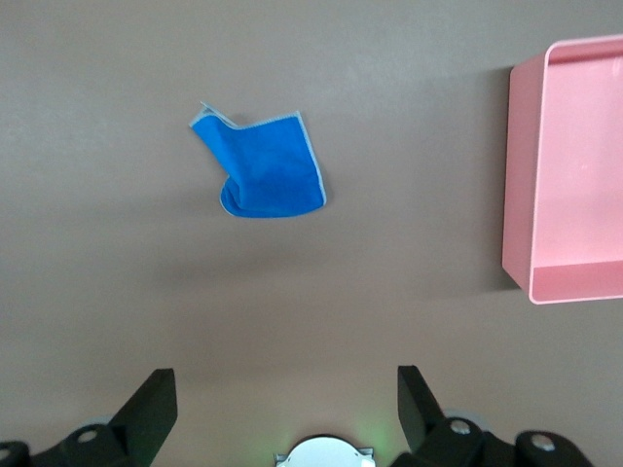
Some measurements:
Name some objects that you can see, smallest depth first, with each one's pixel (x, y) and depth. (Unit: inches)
- blue cloth: [272, 167], 21.1 in
- pink plastic bin: [563, 234], 22.6 in

